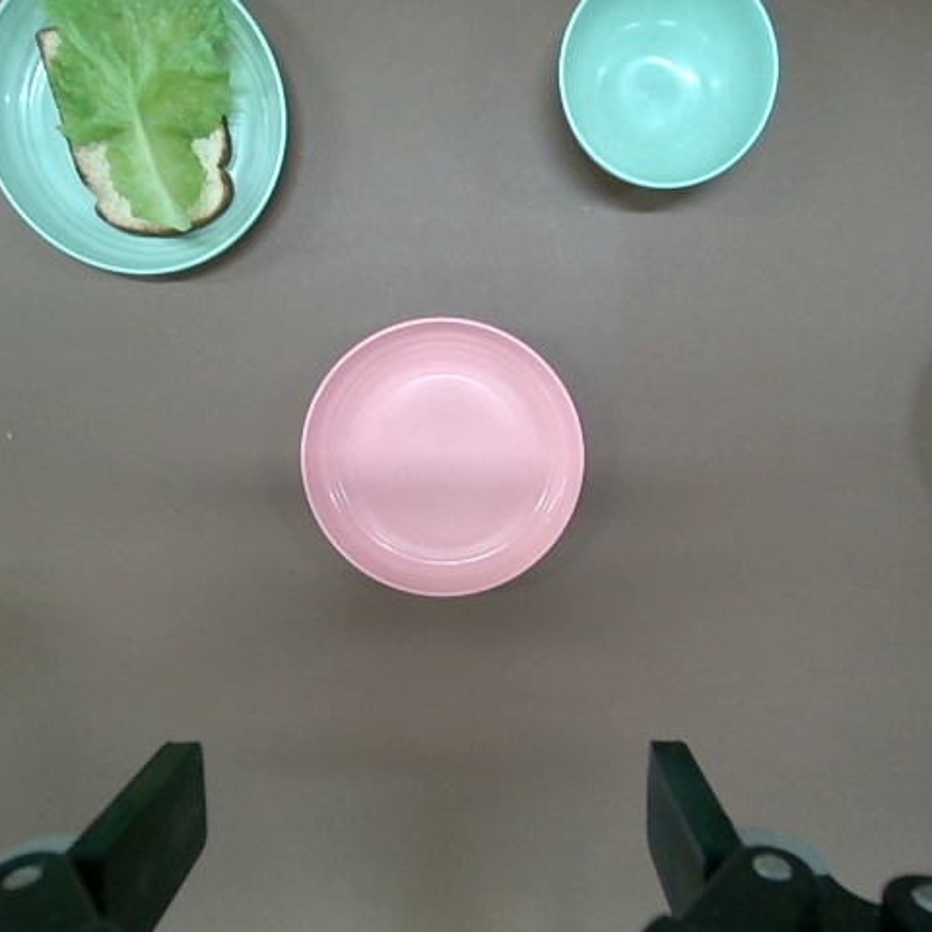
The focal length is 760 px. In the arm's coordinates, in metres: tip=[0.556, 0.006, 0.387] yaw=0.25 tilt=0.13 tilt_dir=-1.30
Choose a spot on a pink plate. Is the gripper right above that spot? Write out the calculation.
Pink plate: pixel (441, 437)
Spot straight below the gripper: (460, 443)
Error right in the picture ≈ -0.013 m
Error up in the picture ≈ 0.004 m
Picture right, in the arm's axes = (cos(yaw), sin(yaw)) = (cos(0.25), sin(0.25)) = (0.969, 0.247)
Picture up, in the arm's axes = (-sin(yaw), cos(yaw)) = (-0.247, 0.969)
Move = error right · picture right + error up · picture up = -0.013 · (0.969, 0.247) + 0.004 · (-0.247, 0.969) = (-0.014, 0.001) m
Target = tip + move = (0.556, 0.006) + (-0.014, 0.001) = (0.542, 0.007) m
Length of the move = √((-0.014)² + 0.001²) = 0.014 m
Lined up (within 0.02 m)? 0.014 < 0.02, so yes
